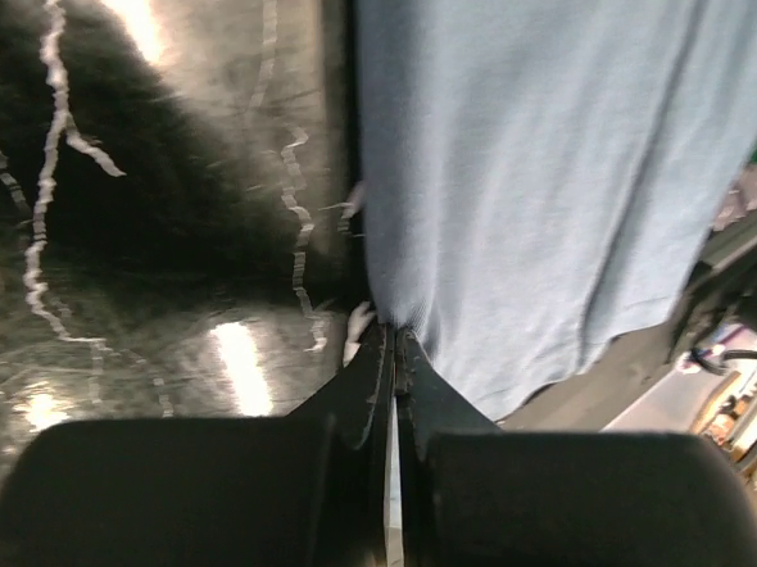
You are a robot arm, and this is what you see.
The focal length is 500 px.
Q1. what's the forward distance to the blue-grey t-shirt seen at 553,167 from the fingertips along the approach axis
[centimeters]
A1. Approximately 5.5 centimeters.

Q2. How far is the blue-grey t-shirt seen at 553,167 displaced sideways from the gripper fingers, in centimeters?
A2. Right 5.2 centimeters.

